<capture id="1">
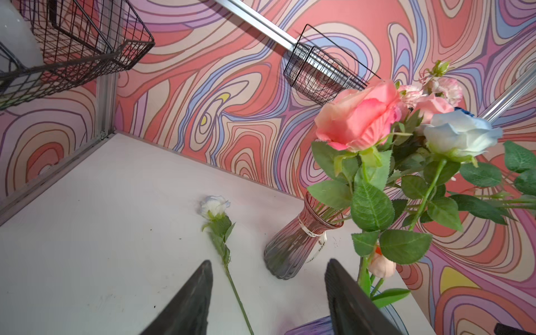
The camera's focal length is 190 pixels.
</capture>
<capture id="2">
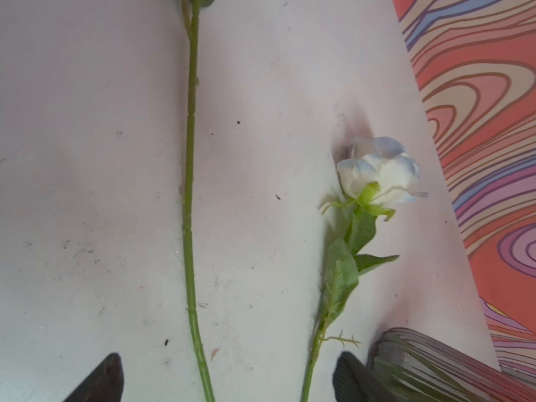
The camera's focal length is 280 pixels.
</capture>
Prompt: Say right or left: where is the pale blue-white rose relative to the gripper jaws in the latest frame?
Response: right

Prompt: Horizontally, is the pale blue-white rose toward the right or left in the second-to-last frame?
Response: right

